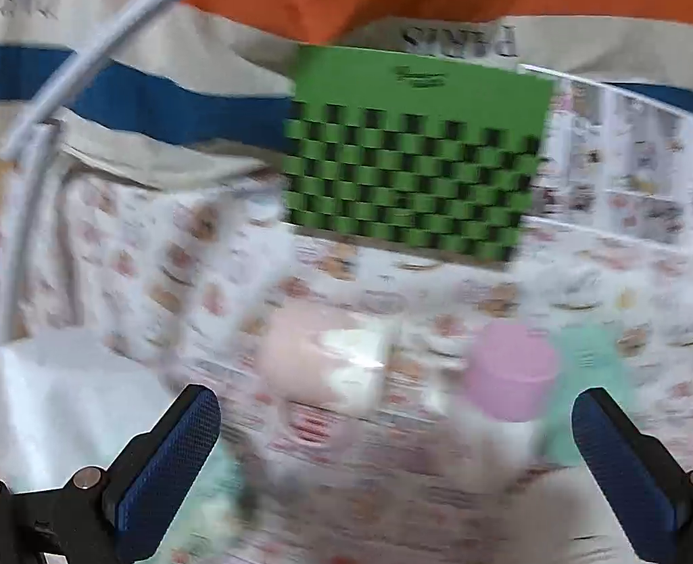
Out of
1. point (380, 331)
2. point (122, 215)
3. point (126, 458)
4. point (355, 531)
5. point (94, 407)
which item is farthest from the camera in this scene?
point (122, 215)

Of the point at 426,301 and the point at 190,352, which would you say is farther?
the point at 190,352

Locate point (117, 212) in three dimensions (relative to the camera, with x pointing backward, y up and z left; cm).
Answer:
(-38.1, 6.8, 23.8)

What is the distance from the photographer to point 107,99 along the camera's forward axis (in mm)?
315

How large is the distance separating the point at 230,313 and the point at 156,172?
0.486ft

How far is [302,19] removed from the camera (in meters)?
0.31

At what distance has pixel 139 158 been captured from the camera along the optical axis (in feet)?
1.10

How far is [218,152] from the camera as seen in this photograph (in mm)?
370

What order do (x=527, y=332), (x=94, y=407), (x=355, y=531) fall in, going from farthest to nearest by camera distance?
(x=527, y=332) → (x=355, y=531) → (x=94, y=407)

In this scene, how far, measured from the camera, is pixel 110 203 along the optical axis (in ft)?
1.24

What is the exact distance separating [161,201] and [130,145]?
0.06m

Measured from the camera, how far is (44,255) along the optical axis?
0.40 metres

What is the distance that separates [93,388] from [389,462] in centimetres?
21.2

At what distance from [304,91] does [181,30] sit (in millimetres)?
145

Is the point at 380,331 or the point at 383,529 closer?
the point at 383,529

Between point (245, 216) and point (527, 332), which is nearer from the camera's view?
point (527, 332)

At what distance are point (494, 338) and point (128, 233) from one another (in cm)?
35.8

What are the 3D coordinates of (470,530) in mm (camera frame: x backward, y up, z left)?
(-237, -169, -79)

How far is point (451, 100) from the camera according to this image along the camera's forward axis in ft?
0.79

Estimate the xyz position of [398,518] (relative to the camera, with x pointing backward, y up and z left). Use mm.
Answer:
(-247, -160, -31)

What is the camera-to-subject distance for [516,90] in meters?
0.23

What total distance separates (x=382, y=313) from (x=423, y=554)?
19.3 cm

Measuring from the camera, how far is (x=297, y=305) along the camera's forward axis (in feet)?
1.06
